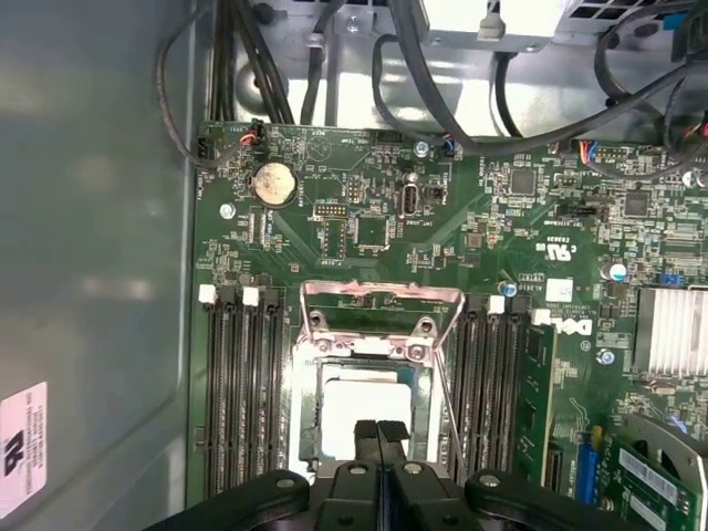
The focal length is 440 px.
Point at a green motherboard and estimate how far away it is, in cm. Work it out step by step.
Position in the image: (551, 248)
Edge pixels: (192, 313), (638, 323)
Size in pixels = sqrt((638 - 192)**2 + (323 - 313)**2) = 446 px
Actual size ~ 22.7 cm
Distance = focal length * actual size / size in pixels = 440 * 22.7 / 446 = 22.4 cm
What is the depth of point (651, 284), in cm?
22.1
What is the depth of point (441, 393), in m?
0.223
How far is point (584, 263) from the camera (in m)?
0.221
